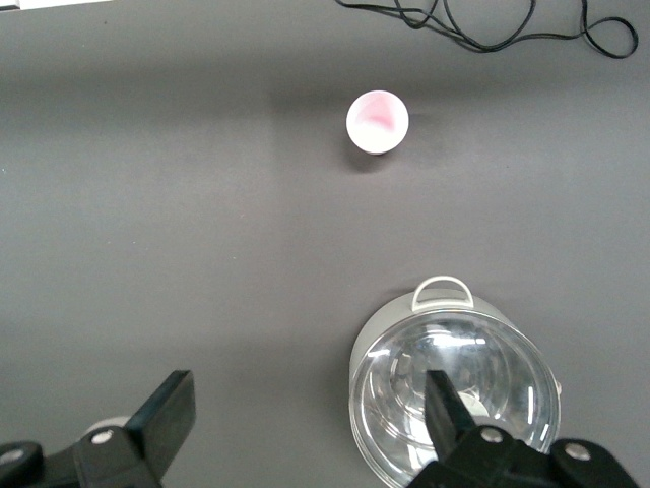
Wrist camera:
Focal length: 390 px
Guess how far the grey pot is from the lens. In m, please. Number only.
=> 0.531
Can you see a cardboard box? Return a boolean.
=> False
